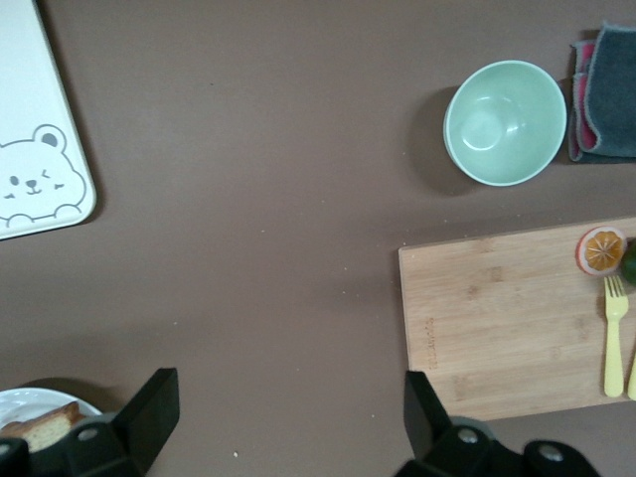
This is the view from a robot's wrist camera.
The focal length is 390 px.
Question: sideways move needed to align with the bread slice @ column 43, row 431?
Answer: For the bread slice @ column 43, row 431: 29.7 centimetres left.

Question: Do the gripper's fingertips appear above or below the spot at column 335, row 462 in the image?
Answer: In the image, the gripper's fingertips are above the spot at column 335, row 462.

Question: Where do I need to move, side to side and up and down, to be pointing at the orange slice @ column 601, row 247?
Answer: Move 33.8 centimetres right and 1.9 centimetres up.

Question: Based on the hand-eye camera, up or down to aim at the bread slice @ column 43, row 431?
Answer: Down, in the image.

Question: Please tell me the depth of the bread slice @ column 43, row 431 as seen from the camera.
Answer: About 42.6 centimetres from the camera.

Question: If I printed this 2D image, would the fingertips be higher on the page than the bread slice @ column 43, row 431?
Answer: Yes.

